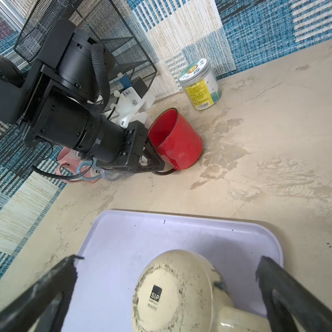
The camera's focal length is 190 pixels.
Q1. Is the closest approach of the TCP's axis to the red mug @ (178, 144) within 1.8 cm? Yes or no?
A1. No.

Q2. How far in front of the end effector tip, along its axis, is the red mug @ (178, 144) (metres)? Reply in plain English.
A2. For the fingertips to be even with the red mug @ (178, 144), the arm must advance 0.254 m.

